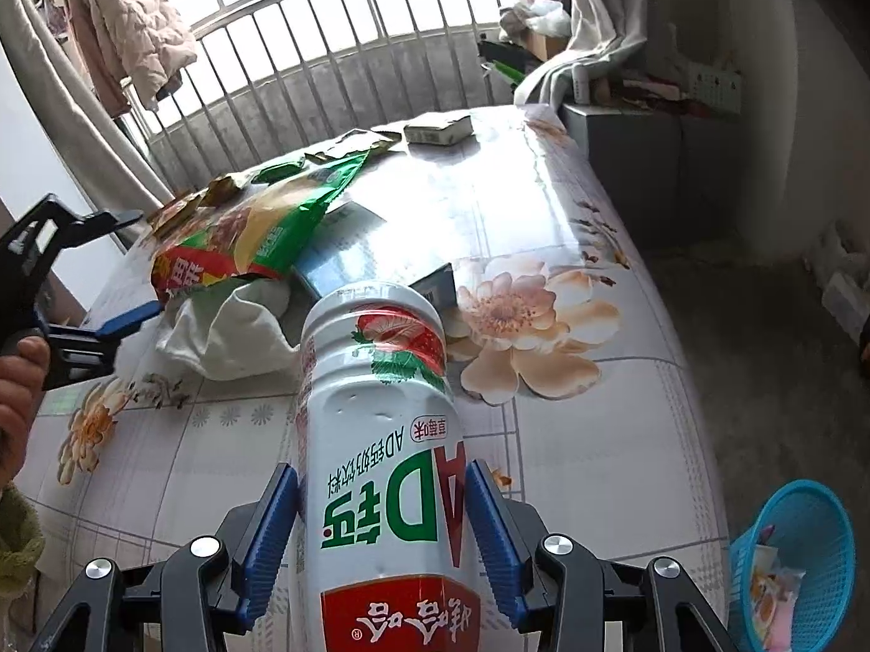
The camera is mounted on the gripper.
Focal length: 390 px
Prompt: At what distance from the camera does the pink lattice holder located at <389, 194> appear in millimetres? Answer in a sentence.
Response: I can't find the pink lattice holder in this picture.

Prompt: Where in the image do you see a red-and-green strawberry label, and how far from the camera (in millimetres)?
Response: <404, 342>, 128 mm

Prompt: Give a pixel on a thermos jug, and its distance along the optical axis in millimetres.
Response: I don't see any thermos jug in this image.

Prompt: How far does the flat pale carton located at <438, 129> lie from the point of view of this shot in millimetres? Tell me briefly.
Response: 370 mm from the camera.

